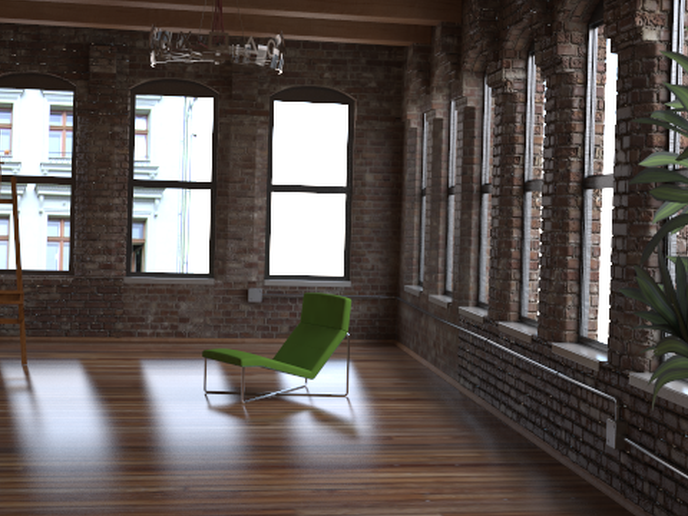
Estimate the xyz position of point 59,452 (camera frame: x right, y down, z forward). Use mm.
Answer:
(-1666, 1145, 7724)

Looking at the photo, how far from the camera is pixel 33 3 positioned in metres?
11.9

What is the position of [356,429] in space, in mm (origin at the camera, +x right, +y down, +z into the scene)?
(88, 1159, 8649)

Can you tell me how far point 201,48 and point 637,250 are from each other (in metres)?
2.76

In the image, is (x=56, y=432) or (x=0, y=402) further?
(x=0, y=402)

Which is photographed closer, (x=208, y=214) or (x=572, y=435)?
(x=572, y=435)

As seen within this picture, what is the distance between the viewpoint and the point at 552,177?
315 inches

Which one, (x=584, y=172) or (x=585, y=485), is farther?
(x=584, y=172)

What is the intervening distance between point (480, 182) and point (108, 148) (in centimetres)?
481

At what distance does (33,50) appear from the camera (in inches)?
539

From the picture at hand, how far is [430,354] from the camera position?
1216cm

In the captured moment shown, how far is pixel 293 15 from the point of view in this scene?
35.6 feet

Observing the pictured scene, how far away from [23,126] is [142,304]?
2.27m

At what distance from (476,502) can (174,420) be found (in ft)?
9.88

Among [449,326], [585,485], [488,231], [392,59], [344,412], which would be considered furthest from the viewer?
[392,59]

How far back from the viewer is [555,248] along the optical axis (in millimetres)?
7966

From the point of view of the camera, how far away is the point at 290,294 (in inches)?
556

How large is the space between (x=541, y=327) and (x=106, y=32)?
24.0 feet

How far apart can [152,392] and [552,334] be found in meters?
3.65

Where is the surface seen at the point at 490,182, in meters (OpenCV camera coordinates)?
(1.23, -0.63, 10.59)

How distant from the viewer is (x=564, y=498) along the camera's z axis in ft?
21.7

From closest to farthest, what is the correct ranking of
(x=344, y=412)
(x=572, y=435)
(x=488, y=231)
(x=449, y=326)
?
(x=572, y=435), (x=344, y=412), (x=488, y=231), (x=449, y=326)

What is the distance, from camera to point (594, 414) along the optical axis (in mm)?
7027
